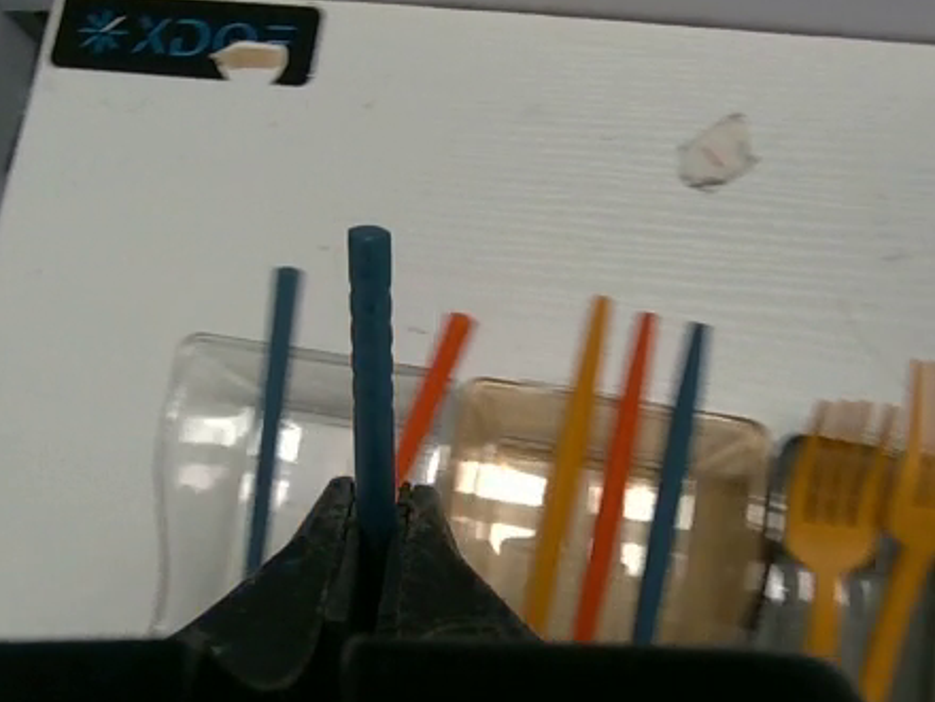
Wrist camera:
Query: Before I do anything, I need to know how wide the small scrap is.
Result: The small scrap: about 2.9 cm.
Query: Which object lies further away from the lens, the tan box or the black label?
Result: The black label, I'd say.
